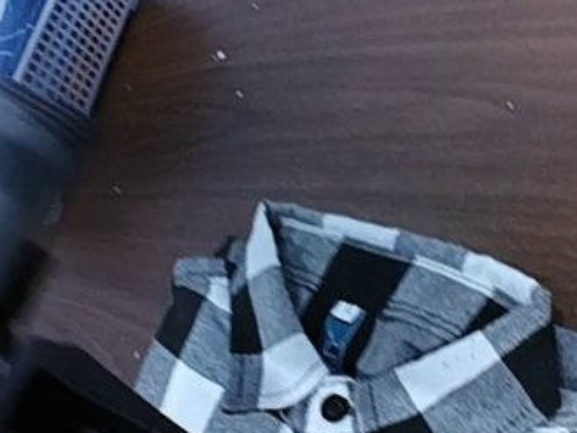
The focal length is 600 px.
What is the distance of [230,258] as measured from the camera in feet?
1.083

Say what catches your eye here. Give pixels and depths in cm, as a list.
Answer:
- basket [48,14]: 49.6 cm

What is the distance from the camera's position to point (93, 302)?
1.522ft

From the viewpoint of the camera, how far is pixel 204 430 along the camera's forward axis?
11.00 inches

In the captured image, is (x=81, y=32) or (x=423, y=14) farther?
(x=81, y=32)

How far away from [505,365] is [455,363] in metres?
0.021

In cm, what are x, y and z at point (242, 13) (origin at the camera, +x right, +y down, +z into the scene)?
(-4.0, -16.5, 46.6)

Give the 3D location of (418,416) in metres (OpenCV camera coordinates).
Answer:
(0.049, 0.078, 0.218)

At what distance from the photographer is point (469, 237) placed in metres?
0.276

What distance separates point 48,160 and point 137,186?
1.241 feet

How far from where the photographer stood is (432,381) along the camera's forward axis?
0.724ft

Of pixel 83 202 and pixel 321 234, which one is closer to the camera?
pixel 321 234

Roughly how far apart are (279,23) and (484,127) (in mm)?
201

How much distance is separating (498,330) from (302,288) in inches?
4.04

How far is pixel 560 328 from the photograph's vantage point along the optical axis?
0.731 feet

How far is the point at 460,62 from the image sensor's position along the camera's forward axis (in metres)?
0.314

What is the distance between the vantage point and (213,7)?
50.1cm
